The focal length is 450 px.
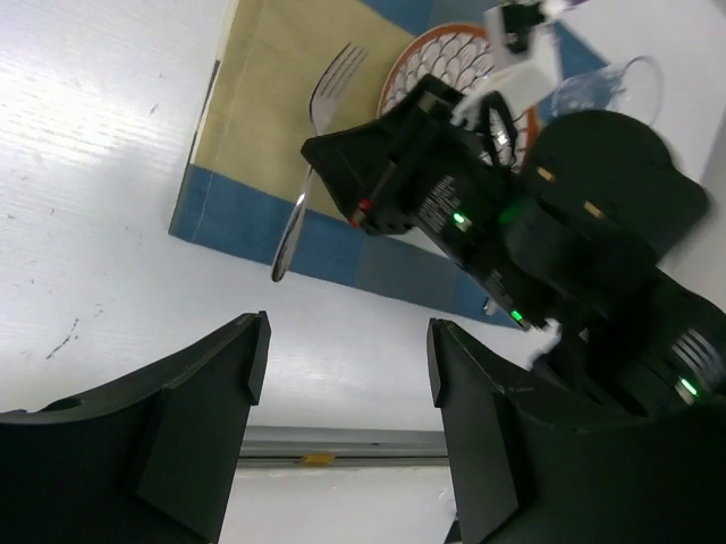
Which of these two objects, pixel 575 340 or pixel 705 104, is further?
pixel 705 104

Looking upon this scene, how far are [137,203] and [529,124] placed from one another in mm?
409

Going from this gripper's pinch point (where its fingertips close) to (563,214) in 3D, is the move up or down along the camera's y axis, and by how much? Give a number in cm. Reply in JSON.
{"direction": "up", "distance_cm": 4.0}

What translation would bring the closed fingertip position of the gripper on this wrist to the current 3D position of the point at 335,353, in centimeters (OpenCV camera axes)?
(-2.4, 6.7, 33.5)

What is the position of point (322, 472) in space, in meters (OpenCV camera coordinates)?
(-0.046, 0.223, 0.505)

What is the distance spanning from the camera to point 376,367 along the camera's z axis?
0.52 meters

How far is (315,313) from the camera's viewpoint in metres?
0.46

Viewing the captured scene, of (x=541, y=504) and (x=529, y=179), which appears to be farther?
(x=529, y=179)

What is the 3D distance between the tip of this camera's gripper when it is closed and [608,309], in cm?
12.1

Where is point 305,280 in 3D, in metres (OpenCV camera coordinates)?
(-0.058, 0.004, 0.449)

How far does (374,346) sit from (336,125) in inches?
9.51

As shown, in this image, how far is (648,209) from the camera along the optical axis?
0.518ft

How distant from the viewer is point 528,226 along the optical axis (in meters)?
0.19

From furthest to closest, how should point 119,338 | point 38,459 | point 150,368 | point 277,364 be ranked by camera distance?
point 277,364
point 119,338
point 150,368
point 38,459

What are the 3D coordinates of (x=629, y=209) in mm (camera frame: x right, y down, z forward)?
(95, -24, 159)

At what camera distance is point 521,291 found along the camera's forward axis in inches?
9.15

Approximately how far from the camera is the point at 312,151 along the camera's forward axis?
31.6cm

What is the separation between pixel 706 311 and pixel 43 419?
254 mm

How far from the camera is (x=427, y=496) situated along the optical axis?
1.956ft

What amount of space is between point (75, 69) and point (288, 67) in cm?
16.4

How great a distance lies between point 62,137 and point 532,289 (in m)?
0.35

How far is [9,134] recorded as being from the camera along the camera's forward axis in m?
0.32

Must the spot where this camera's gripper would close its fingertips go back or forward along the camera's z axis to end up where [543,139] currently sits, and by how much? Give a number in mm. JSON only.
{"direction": "forward", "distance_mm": 23}

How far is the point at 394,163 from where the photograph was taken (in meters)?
0.26

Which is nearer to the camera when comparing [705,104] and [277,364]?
[277,364]

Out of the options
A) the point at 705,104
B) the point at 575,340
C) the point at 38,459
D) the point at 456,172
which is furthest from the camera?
the point at 705,104

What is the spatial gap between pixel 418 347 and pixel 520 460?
47.3 centimetres
